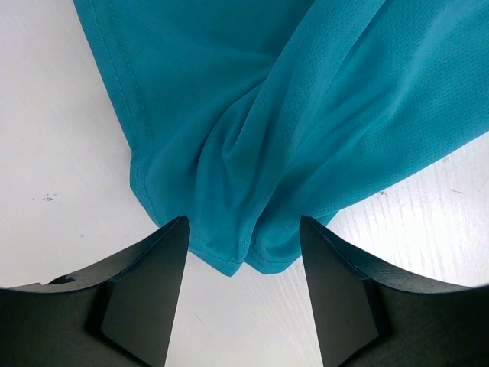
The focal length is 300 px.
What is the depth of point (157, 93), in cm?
15.8
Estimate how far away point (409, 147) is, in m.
0.15
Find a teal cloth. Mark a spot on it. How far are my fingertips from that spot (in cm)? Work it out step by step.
Where the fingertips would meet: at (242, 222), depth: about 14.9 cm
Teal cloth: at (267, 112), depth: about 12.9 cm
Forward = object depth - fingertip depth = 12.9 - 14.9 = -2.0 cm
Right of the fingertips: about 1.1 cm
Down from the fingertips: about -4.9 cm
Total distance = sqrt(forward^2 + right^2 + down^2) = sqrt((-2.0)^2 + 1.1^2 + (-4.9)^2) = 5.4 cm
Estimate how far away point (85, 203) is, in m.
0.20
